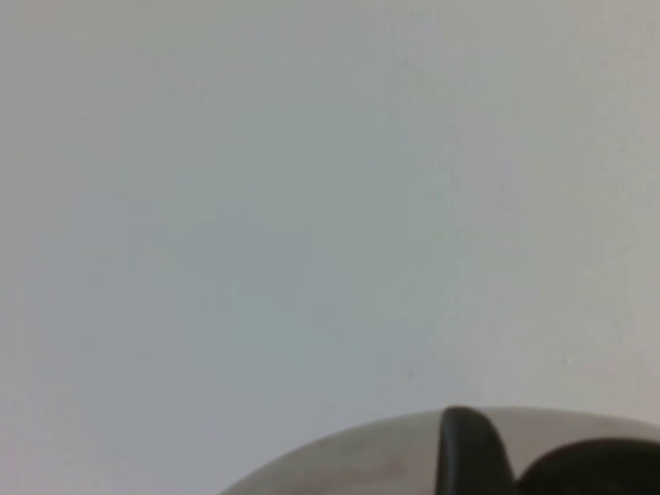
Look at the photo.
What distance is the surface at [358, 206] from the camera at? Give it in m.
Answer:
about 0.406 m
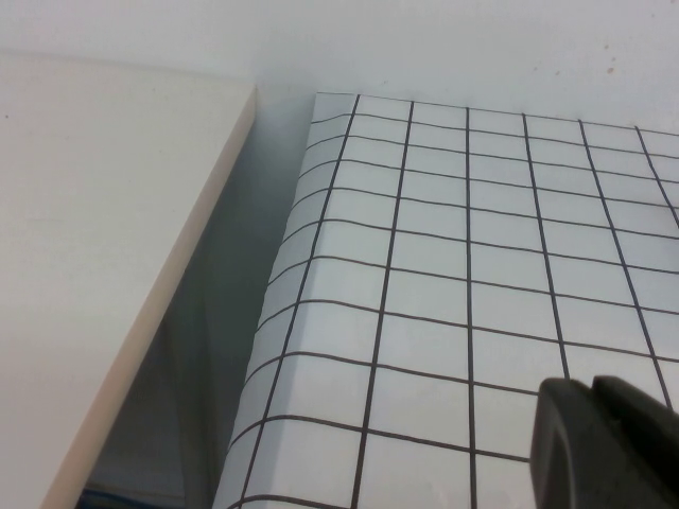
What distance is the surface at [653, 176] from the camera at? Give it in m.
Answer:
about 0.527 m
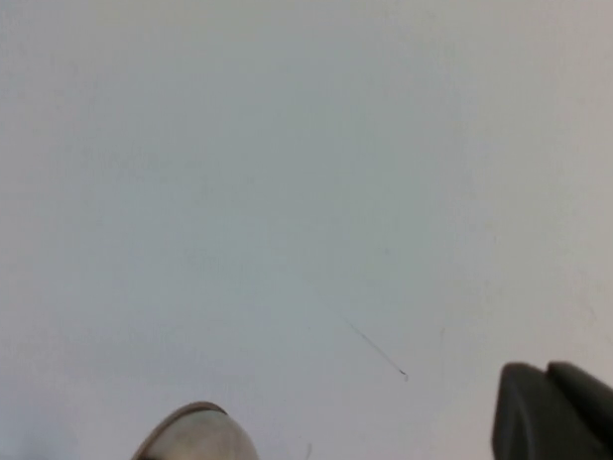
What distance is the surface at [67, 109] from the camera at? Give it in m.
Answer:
about 0.591 m
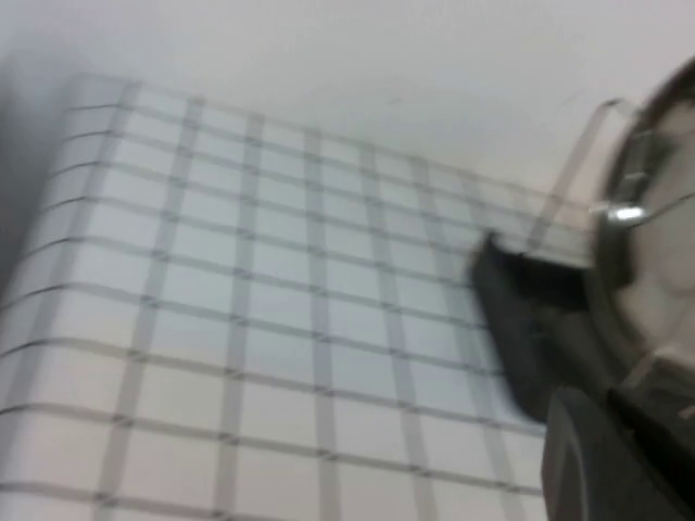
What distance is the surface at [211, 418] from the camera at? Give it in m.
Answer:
about 0.354 m
